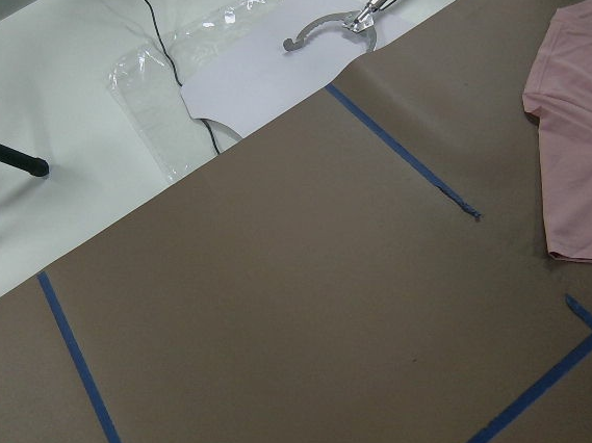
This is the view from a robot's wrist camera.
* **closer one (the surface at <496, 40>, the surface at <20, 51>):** surface at <496, 40>
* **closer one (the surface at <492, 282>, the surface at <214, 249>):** surface at <492, 282>
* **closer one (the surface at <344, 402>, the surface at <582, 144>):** surface at <344, 402>
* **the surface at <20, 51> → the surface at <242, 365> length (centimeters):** 80.8
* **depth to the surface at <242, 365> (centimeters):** 45.6
